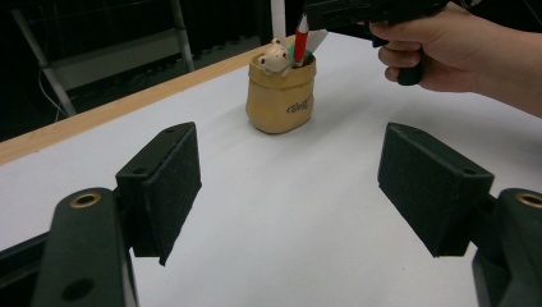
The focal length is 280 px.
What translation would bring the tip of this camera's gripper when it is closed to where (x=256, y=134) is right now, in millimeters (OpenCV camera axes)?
(-22, -19, 230)

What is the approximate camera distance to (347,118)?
35.8 cm

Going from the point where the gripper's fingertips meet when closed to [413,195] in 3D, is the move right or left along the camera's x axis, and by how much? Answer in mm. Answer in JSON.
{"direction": "right", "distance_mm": 43}

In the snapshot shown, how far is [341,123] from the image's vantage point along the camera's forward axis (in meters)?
0.349

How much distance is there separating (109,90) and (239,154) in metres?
2.065

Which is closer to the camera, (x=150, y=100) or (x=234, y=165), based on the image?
(x=234, y=165)

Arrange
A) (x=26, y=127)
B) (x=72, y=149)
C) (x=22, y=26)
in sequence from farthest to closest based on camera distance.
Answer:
(x=26, y=127) > (x=22, y=26) > (x=72, y=149)

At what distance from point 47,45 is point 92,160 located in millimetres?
1692

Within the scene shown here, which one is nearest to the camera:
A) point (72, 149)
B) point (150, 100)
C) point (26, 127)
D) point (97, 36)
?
point (72, 149)

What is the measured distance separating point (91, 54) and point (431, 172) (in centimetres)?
183.5

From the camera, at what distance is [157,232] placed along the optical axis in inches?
3.05

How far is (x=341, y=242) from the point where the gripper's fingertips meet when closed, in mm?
143

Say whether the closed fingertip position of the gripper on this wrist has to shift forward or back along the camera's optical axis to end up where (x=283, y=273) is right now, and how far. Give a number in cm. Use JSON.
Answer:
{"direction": "forward", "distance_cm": 9.3}

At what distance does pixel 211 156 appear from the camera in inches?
12.17

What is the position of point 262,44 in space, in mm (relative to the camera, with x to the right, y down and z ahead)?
(-47, -638, 1608)

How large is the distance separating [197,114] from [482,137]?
350mm

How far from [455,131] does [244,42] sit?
2583 mm

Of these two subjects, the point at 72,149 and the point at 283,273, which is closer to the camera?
the point at 283,273

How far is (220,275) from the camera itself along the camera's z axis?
0.201 meters

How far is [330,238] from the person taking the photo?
221 millimetres

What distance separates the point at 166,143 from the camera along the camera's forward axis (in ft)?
0.297

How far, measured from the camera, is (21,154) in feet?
1.153

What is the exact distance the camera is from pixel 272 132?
32.8 cm

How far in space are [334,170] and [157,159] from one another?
224 mm

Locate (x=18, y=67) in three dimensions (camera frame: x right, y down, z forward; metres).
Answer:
(-1.214, -0.419, 1.328)

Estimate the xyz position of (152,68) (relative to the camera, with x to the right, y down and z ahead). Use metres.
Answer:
(-0.926, -0.672, 2.170)
